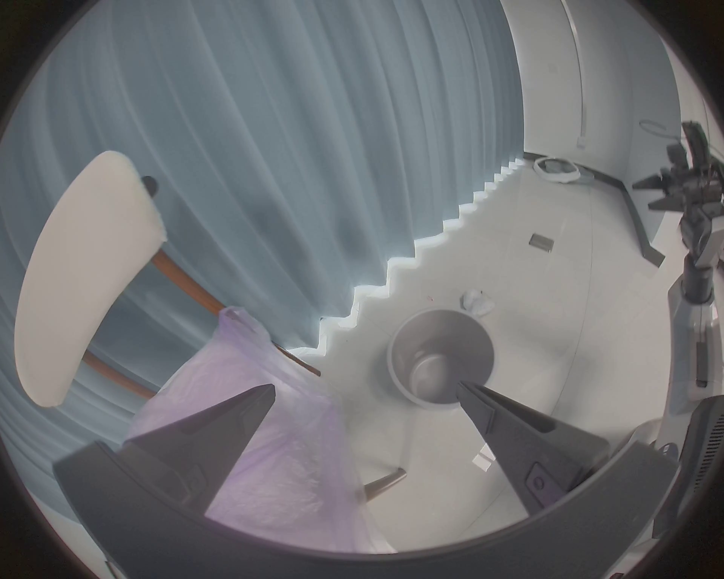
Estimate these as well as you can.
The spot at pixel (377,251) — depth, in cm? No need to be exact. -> 70 centimetres
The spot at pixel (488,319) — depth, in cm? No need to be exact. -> 61 centimetres
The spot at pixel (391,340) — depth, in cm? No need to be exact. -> 42 centimetres
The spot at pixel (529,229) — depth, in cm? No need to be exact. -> 81 centimetres
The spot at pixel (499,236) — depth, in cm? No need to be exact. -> 84 centimetres
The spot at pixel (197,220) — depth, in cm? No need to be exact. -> 31 centimetres
